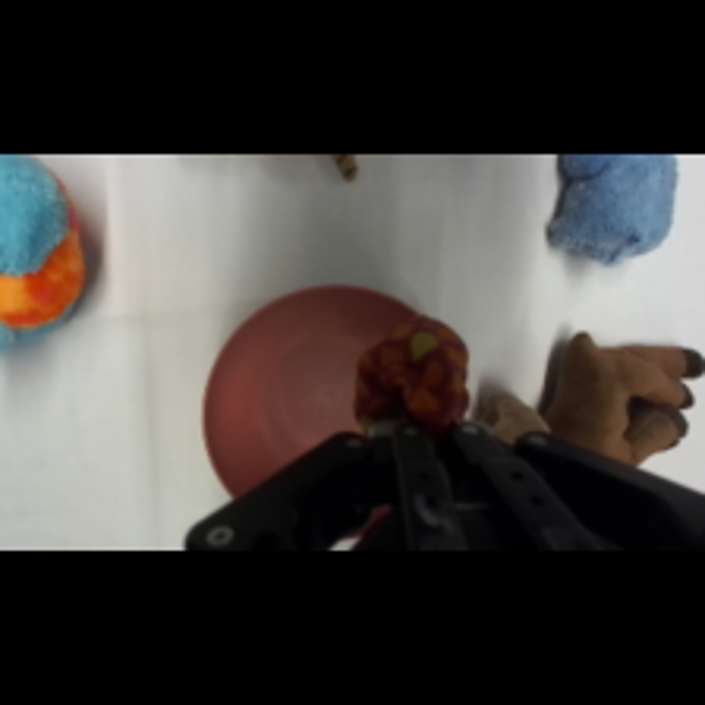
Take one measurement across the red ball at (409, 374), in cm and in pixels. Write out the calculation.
Actual span ≈ 4.2 cm
Endpoints: (357, 374), (467, 374)
Apparent span = 467 − 357 = 110 px
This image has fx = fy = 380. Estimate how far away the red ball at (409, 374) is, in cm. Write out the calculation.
Depth = focal length × actual span / apparent span = 380 × 4.2 / 110 = 14.5 cm
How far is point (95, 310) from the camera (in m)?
0.284
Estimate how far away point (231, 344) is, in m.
0.242
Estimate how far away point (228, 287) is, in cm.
29.3
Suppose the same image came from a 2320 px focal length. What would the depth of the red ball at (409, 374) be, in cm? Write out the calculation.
Depth = focal length × actual span / apparent span = 2320 × 4.2 / 110 = 88.6 cm
